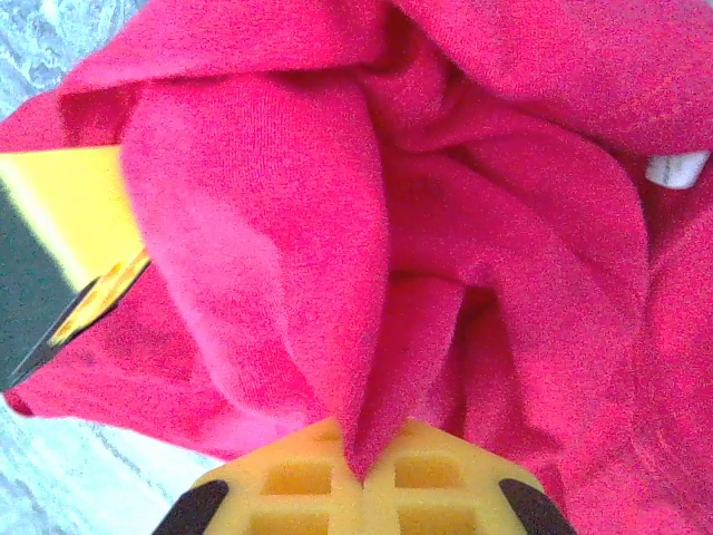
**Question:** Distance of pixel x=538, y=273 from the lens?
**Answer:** roughly 10.7 centimeters

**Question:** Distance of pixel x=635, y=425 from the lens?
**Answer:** roughly 14.1 centimeters

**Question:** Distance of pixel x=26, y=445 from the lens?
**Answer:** roughly 43.5 centimeters

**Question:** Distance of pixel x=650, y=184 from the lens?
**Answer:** roughly 13.7 centimeters

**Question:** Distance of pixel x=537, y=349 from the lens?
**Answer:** roughly 10.9 centimeters

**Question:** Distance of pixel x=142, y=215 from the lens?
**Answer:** roughly 10.3 centimeters

